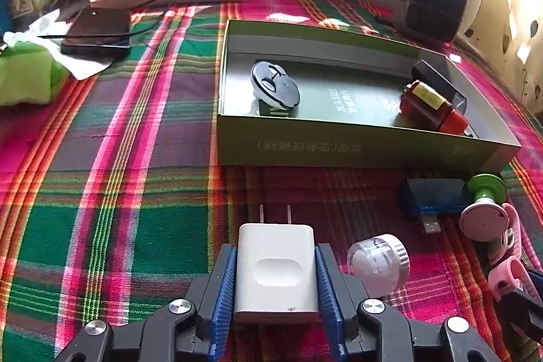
Let's figure out how wide the white charger is.
3.1 centimetres
